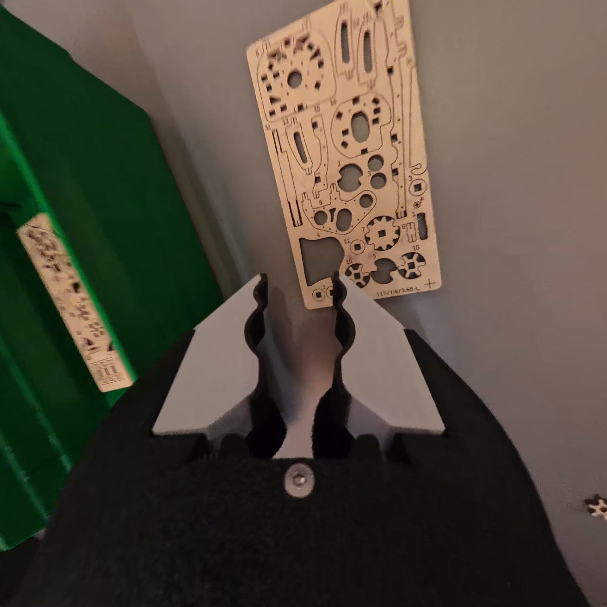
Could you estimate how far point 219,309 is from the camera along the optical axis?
0.11m

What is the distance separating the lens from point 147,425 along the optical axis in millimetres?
63

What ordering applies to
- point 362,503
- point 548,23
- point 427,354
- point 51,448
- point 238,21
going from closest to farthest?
point 362,503
point 427,354
point 548,23
point 238,21
point 51,448

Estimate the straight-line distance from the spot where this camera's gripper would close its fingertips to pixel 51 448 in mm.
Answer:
277

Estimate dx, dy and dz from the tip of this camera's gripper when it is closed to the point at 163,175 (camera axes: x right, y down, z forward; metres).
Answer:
(-0.097, -0.075, 0.025)

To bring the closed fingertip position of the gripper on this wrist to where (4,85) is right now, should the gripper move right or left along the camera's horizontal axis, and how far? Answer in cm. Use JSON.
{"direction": "left", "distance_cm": 11.2}

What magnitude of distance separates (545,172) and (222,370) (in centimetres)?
18.6

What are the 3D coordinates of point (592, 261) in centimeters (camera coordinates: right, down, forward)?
(15.7, -2.3, 13.8)

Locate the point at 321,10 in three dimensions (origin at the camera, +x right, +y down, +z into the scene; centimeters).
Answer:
(1.0, -16.0, 13.9)

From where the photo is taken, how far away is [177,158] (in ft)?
0.61

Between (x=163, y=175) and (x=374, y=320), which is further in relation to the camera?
(x=163, y=175)

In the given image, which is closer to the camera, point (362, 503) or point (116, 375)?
point (362, 503)

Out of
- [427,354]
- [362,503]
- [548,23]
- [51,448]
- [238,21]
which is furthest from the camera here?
[51,448]

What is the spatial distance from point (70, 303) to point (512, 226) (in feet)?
1.14

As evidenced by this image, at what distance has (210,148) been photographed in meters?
0.18

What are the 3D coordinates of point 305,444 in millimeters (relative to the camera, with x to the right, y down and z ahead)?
(2, 122, 221)

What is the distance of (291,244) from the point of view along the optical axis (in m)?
0.18

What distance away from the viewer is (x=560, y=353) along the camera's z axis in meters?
0.15

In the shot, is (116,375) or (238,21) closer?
(238,21)

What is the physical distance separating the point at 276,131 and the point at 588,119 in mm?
162

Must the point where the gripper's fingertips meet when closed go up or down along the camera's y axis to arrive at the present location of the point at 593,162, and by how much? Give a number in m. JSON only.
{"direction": "up", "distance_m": 0.056}

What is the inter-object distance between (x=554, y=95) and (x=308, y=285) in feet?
0.53

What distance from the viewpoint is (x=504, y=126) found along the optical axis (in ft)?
0.44

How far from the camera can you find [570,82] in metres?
0.12

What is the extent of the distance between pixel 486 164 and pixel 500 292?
0.240 ft

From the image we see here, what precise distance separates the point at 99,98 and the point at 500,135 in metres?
0.22

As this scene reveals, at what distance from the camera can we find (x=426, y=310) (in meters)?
0.17
